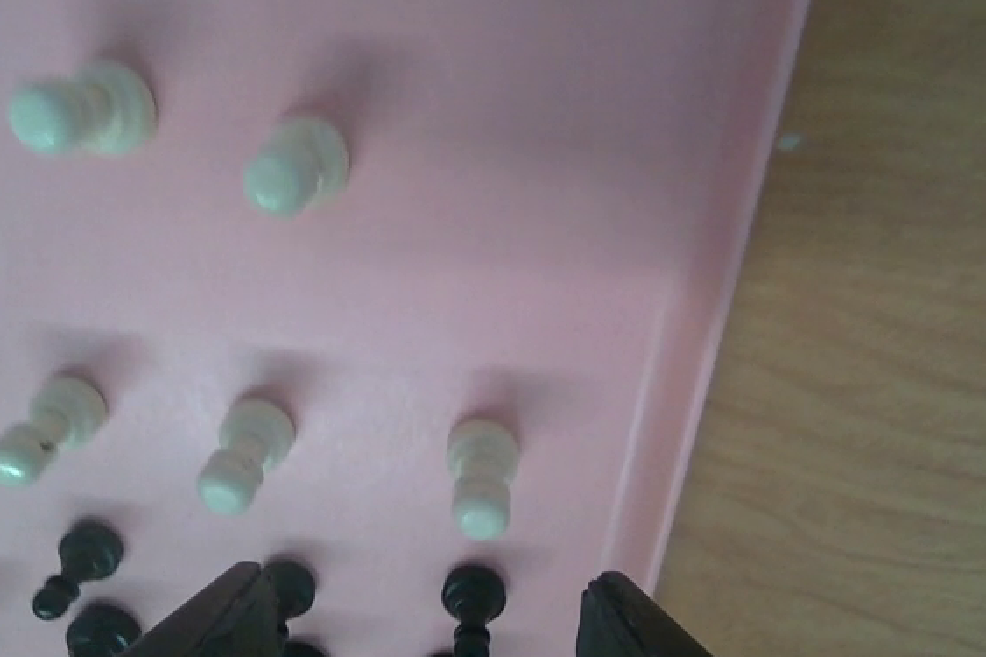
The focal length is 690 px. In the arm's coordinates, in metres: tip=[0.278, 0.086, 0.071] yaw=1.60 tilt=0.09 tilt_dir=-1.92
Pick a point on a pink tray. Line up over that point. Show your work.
Pink tray: pixel (559, 109)
Spot straight below the gripper: (459, 407)
Gap right in the picture ≈ 0.017 m
Gap up in the picture ≈ 0.062 m
Picture right, in the arm's axes = (cos(yaw), sin(yaw)) = (cos(1.60), sin(1.60)) = (-0.029, 1.000)
Picture up, in the arm's axes = (-sin(yaw), cos(yaw)) = (-1.000, -0.029)
Move = gap right × picture right + gap up × picture up = 0.017 × (-0.029, 1.000) + 0.062 × (-1.000, -0.029) = (-0.062, 0.015) m
New position = tip + move = (0.278, 0.086) + (-0.062, 0.015) = (0.216, 0.101) m
Length of the move = √((-0.062)² + 0.015²) = 0.064 m
Already lined up (within 0.02 m)? 0.064 ≥ 0.02, so no
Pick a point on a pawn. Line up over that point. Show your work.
Pawn: pixel (93, 549)
Spot straight below the gripper: (459, 407)
Gap right in the picture ≈ -0.090 m
Gap up in the picture ≈ -0.041 m
Picture right, in the arm's axes = (cos(yaw), sin(yaw)) = (cos(1.60), sin(1.60)) = (-0.029, 1.000)
Picture up, in the arm's axes = (-sin(yaw), cos(yaw)) = (-1.000, -0.029)
Move = gap right × picture right + gap up × picture up = -0.090 × (-0.029, 1.000) + (-0.041) × (-1.000, -0.029) = (0.044, -0.089) m
New position = tip + move = (0.278, 0.086) + (0.044, -0.089) = (0.322, -0.003) m
Length of the move = √(0.044² + (-0.089)²) = 0.099 m
Already lined up (within 0.02 m)? 0.099 ≥ 0.02, so no
